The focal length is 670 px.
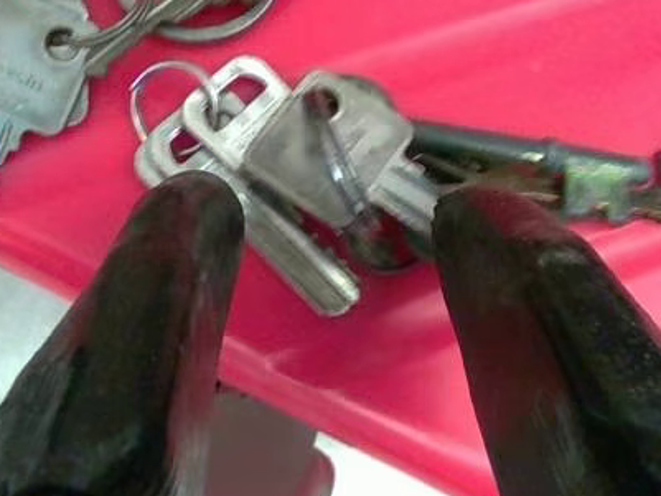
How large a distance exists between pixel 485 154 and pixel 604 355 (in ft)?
0.213

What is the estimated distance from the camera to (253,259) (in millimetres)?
125

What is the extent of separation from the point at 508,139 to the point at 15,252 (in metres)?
0.094

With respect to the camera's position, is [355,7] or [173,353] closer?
[173,353]

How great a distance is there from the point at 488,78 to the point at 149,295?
0.291 feet

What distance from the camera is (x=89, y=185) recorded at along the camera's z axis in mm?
124

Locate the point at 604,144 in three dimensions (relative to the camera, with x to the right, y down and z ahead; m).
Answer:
(0.053, -0.020, 0.130)

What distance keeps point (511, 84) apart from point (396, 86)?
0.023 metres

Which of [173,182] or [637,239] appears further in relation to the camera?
[637,239]

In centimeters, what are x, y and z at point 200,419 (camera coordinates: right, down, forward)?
(-1.4, 1.8, 7.1)

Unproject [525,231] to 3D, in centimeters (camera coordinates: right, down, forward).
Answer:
(2.4, -0.2, 8.2)

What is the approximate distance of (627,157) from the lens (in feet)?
0.410

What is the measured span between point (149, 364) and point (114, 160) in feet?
0.240

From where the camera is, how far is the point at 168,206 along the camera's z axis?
0.090m

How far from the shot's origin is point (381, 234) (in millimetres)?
119

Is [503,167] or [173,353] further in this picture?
[503,167]

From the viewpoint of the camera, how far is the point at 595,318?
2.53 inches

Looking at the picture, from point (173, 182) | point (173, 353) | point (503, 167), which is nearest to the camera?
point (173, 353)

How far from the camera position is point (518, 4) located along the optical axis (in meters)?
0.131

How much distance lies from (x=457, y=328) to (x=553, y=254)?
3.6cm

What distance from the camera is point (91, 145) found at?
12.4cm

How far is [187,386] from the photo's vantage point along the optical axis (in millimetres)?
65

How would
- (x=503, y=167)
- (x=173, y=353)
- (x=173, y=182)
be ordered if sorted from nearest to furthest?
(x=173, y=353), (x=173, y=182), (x=503, y=167)
